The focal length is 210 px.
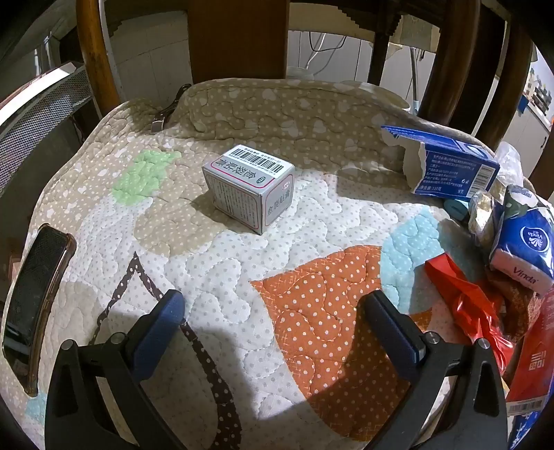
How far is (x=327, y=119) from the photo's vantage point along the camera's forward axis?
0.535ft

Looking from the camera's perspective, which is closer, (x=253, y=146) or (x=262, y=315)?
(x=262, y=315)

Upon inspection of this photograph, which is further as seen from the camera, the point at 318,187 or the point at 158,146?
the point at 158,146

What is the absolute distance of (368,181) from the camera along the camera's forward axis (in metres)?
0.148

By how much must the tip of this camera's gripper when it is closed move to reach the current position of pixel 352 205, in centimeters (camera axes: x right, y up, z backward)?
(5.0, 5.1, -0.1)

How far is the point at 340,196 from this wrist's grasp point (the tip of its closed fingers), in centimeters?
7.2

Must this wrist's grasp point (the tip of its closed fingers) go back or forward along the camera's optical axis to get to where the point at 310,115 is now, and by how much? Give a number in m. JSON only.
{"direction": "forward", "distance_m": 0.034}

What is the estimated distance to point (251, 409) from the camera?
2.46 inches

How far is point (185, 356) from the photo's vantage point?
0.075 m

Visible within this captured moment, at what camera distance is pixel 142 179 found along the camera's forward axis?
0.463 ft

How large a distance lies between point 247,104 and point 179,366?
0.660 feet

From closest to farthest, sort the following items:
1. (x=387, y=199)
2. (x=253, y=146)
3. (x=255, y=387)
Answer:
(x=255, y=387), (x=387, y=199), (x=253, y=146)

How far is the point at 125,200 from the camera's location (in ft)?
0.414

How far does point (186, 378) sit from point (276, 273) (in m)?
0.065

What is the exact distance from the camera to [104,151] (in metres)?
0.169

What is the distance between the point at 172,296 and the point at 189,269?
0.020m

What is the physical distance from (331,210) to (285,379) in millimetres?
97

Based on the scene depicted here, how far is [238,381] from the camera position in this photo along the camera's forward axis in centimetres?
7.0

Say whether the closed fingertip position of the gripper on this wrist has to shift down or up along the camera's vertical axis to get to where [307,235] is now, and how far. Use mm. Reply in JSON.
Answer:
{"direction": "up", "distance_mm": 32}

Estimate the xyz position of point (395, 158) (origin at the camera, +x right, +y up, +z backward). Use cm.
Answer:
(10.6, 6.3, -15.8)

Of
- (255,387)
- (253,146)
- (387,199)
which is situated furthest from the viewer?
(253,146)

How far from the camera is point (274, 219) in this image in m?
0.119

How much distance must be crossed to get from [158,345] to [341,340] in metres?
0.077

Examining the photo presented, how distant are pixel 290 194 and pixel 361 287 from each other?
0.207 feet

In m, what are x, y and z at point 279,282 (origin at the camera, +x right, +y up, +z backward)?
(0.002, -0.024, -0.097)

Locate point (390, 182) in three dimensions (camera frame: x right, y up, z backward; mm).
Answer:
(91, 38, -148)

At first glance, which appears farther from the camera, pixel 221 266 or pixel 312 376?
pixel 221 266
